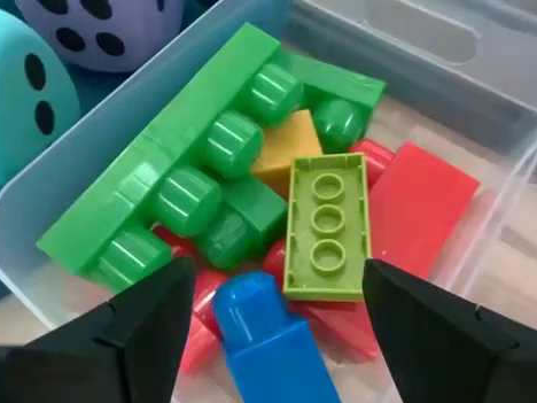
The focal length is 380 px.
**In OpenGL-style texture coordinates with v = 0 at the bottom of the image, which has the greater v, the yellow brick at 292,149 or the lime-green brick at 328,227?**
the yellow brick

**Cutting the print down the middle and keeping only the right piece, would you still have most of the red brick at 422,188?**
yes

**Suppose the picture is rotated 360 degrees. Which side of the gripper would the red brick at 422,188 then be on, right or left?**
right

